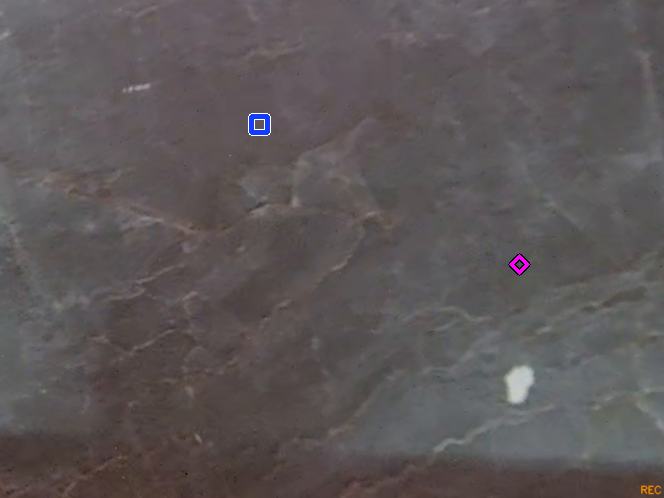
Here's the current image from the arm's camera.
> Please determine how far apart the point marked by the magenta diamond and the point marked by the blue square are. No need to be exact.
About 6 centimeters
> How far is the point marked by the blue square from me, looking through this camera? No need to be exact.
About 15 centimeters
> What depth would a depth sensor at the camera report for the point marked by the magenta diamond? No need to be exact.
About 16 centimeters
